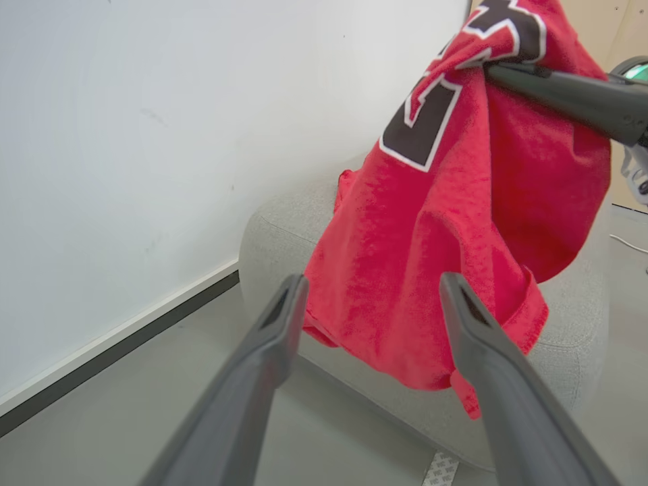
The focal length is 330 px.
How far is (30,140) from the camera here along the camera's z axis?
0.49 metres

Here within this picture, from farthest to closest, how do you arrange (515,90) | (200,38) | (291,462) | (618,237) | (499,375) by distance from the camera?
(618,237), (200,38), (291,462), (515,90), (499,375)

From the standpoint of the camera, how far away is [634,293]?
829 millimetres

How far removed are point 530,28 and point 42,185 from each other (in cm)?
62.4

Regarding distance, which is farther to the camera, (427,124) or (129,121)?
(129,121)

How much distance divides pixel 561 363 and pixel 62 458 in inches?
29.27

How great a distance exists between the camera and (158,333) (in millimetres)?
752

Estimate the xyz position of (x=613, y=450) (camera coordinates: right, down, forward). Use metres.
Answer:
(0.527, 0.382, 0.504)

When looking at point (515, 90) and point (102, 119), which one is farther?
point (102, 119)

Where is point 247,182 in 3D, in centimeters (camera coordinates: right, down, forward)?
(-17.6, -14.1, 80.6)

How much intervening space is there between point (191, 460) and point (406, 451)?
1.950 ft

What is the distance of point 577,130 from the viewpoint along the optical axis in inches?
6.07

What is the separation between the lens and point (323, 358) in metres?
0.53

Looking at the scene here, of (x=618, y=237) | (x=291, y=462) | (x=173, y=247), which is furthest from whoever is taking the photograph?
(x=618, y=237)

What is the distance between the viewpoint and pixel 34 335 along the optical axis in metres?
0.57

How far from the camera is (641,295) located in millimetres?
819

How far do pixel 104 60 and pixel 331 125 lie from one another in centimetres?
56.1

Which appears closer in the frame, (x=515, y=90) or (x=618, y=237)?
(x=515, y=90)

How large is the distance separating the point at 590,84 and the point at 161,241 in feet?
2.34

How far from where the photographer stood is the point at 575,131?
0.507ft

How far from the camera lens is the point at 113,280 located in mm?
645

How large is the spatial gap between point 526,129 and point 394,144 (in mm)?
68

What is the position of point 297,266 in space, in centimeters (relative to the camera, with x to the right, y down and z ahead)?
(-3.7, 3.4, 49.0)
